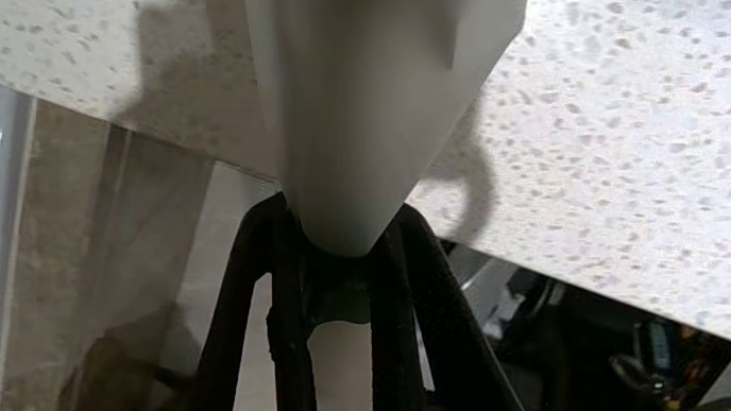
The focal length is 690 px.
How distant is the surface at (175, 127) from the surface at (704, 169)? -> around 19.1 centimetres
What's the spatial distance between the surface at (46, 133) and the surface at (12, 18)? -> around 32.7 centimetres
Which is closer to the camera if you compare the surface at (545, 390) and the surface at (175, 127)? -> the surface at (175, 127)
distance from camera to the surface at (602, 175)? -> around 26.2 centimetres
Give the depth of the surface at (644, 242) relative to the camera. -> around 27.2 centimetres
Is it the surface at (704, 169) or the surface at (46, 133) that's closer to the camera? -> the surface at (704, 169)
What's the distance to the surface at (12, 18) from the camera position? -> around 24.9 centimetres
